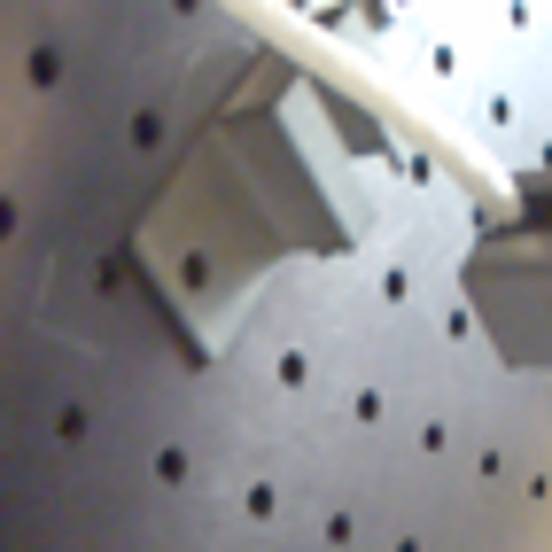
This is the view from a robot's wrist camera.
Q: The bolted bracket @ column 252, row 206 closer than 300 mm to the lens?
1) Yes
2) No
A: 1
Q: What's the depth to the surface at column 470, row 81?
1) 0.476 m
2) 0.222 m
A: 2
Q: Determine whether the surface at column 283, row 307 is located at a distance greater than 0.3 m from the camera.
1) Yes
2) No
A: 2
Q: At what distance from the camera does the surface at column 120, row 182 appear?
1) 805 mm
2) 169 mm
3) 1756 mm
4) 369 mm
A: 2
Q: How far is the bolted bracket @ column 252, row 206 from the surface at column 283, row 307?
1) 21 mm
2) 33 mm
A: 1
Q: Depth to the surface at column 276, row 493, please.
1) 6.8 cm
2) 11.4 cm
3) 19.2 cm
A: 3
